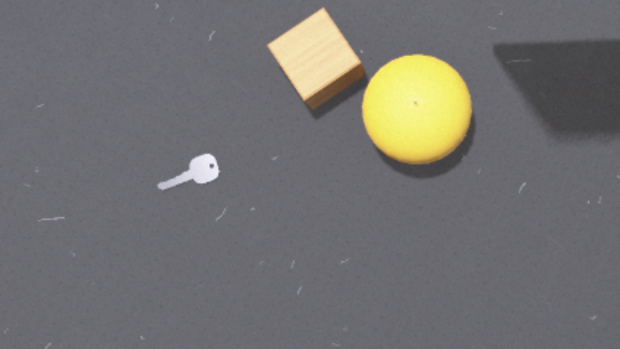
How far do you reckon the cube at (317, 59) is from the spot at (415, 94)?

Best guess: 8.2 cm.

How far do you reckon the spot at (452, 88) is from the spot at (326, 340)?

Best guess: 21.7 cm.

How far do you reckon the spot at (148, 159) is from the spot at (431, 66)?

Best guess: 23.9 cm.

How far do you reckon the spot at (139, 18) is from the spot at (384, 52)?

Best guess: 19.8 cm.

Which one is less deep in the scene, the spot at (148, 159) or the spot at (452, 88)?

The spot at (452, 88), by the look of it.

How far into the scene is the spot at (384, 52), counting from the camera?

It's roughly 71.4 cm from the lens.

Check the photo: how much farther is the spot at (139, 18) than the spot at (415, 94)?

The gap is 11.1 cm.

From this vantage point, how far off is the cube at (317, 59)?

67.1 cm from the camera.

